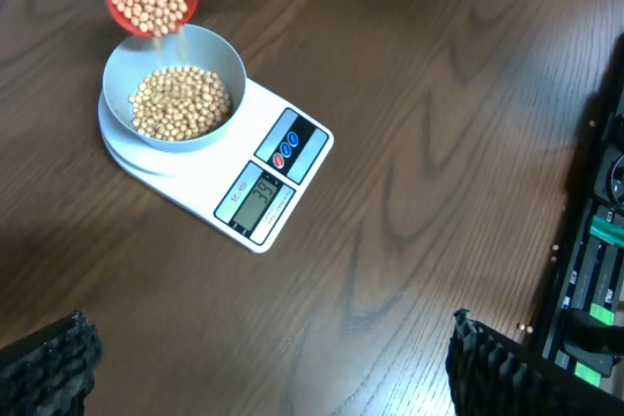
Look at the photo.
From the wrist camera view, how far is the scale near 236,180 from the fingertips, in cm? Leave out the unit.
27.7
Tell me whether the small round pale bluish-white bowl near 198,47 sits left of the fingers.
yep
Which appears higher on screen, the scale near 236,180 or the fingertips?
the scale near 236,180
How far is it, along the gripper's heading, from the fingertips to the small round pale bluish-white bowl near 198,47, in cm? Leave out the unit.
31.1
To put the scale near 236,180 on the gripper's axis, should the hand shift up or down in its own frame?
down
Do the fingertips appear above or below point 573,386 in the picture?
above
